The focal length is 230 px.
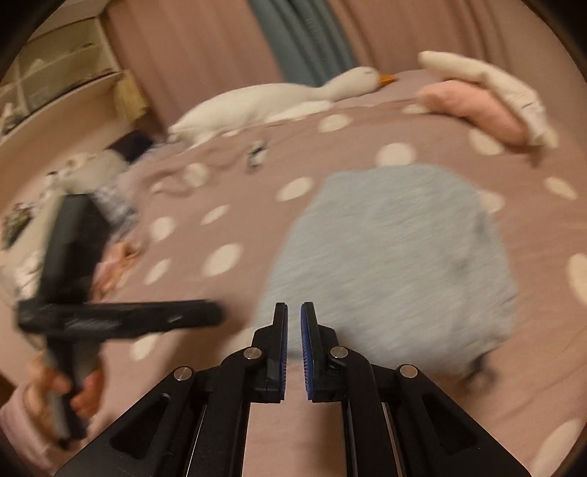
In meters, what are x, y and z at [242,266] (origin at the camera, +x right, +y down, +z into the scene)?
(-0.076, 0.025, 0.330)

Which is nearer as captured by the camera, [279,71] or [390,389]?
[390,389]

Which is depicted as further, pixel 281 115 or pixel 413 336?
pixel 281 115

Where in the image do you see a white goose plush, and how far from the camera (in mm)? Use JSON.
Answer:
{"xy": [264, 103], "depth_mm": 571}

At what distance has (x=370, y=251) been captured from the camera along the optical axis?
0.215 m

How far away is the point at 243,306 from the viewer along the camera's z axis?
0.272m

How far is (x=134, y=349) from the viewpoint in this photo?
11.16 inches

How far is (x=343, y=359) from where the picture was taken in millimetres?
75

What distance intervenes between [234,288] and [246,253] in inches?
2.69

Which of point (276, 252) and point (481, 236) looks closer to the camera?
point (481, 236)

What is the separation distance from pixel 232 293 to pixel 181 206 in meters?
0.389

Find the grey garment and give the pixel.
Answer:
[396,264]

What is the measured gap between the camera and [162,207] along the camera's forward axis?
56.2cm

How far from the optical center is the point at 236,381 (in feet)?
0.203

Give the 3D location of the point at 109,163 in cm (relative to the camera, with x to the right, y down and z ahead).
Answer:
(-105.0, -49.0, 89.6)

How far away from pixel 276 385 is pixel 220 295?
0.253 meters

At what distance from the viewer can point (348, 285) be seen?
8.02 inches

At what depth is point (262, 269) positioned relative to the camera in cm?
30.7

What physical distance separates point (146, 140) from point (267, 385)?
1.581 metres
